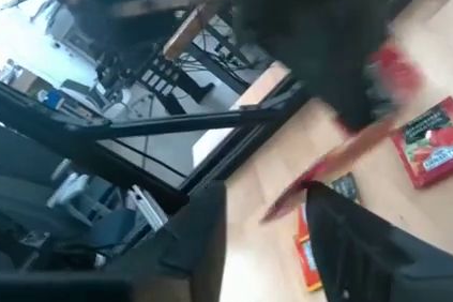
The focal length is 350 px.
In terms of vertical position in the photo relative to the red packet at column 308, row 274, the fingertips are further up.
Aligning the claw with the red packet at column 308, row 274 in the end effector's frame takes 5.6 cm to the right and 18.5 cm down.
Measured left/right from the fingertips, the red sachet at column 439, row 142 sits 16.5 cm to the right.
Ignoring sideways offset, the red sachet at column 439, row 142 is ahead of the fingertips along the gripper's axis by 19.0 cm.
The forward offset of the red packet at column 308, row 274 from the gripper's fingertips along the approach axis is 17.3 cm.
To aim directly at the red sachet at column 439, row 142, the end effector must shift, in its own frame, down.
